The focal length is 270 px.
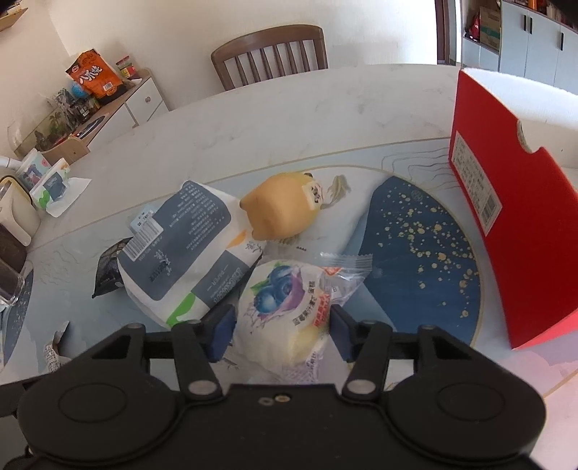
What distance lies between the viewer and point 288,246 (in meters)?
0.228

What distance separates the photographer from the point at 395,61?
0.923 metres

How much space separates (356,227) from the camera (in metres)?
0.223

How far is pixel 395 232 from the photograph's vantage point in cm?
21.1

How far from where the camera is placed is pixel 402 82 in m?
0.368

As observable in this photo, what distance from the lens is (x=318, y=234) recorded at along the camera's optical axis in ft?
0.750

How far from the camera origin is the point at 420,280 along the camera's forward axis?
0.183 meters

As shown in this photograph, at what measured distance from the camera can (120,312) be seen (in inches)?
9.04

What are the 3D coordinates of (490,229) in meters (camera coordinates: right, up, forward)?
(0.168, 0.015, 0.171)

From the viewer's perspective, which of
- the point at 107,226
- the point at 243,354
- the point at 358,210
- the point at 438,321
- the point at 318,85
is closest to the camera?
the point at 243,354

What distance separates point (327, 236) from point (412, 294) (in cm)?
8.5

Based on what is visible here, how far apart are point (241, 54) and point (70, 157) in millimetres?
742

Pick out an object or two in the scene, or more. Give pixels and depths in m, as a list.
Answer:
- red box (513, 217): 0.135 m
- blueberry bread packet (286, 308): 0.128 m

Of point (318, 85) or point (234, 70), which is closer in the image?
point (318, 85)

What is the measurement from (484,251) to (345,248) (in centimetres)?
12.3

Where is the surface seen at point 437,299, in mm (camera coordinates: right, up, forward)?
(113, -38, 171)

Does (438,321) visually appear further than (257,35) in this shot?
No

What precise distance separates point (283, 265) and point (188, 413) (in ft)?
0.345
